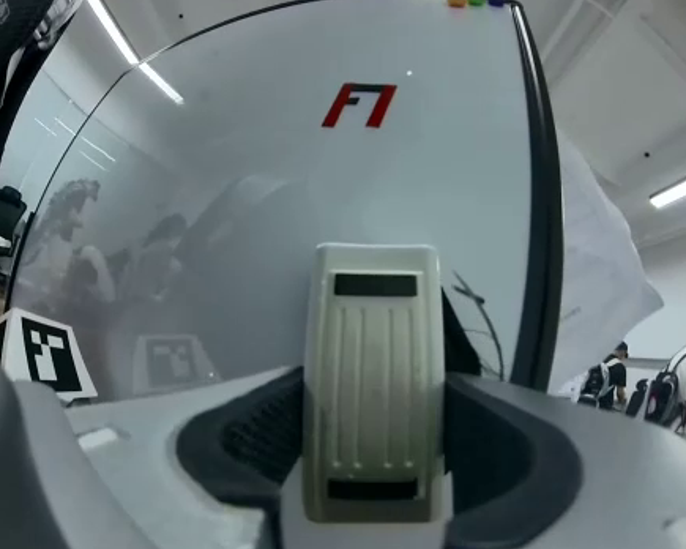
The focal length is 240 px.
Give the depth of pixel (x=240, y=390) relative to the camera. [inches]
2.9 in.

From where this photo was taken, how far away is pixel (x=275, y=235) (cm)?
14.6 cm.

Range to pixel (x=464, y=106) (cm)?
13.3 cm.

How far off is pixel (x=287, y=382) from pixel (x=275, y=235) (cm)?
9.1 cm.

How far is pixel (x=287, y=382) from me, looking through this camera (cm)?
8.4 cm.

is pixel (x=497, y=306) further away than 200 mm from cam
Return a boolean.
False

